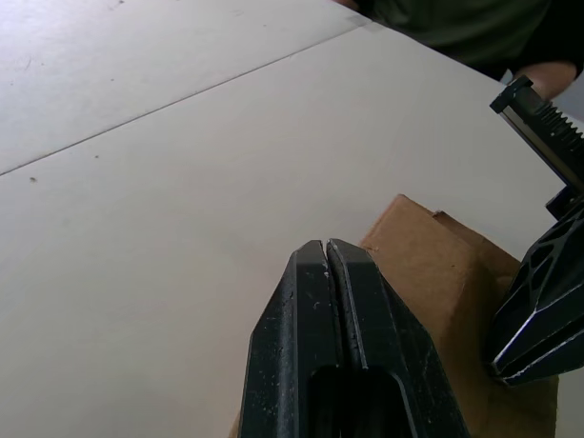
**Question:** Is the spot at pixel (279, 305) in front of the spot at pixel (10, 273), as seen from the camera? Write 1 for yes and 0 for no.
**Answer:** 1

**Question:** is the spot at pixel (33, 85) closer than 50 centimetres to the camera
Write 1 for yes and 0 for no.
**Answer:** 1

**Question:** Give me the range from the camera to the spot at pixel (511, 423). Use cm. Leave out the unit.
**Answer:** 9.3

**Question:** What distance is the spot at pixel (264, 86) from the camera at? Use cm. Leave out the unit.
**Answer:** 30.5

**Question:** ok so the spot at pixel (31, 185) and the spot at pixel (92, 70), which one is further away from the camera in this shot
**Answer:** spot at pixel (92, 70)

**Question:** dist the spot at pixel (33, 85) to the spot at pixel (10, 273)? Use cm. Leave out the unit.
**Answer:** 14.0

